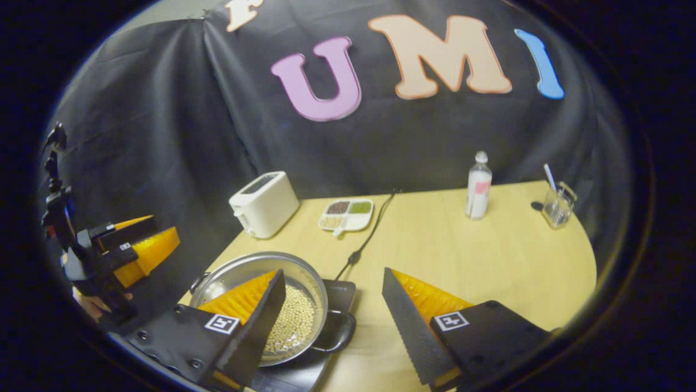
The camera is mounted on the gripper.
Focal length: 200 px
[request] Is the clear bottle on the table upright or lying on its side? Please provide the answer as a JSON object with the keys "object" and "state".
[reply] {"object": "bottle", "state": "upright"}
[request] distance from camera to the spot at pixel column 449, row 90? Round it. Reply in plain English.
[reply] Depth: 0.43 m.
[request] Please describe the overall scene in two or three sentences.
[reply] A light wooden table stands before a black fabric backdrop decorated with large colourful letters. On the table are a metal pot containing small pale round pieces, a white toaster, a divided dish, a clear bottle and a glass container holding a utensil. Black and orange gripper jaws extend into the foreground, and another device with similar orange parts is visible at the left.
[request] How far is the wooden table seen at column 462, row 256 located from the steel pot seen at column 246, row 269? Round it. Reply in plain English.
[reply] It's about 0.45 m.
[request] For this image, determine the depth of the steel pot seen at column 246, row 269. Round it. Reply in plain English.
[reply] Around 0.31 m.
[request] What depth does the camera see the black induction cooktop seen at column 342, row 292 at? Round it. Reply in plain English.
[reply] 0.31 m, roughly.
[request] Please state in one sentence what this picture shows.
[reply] The picture shows a fisheye view of a light wooden table set against black fabric, with kitchen items upon it and gripper jaws in the foreground.
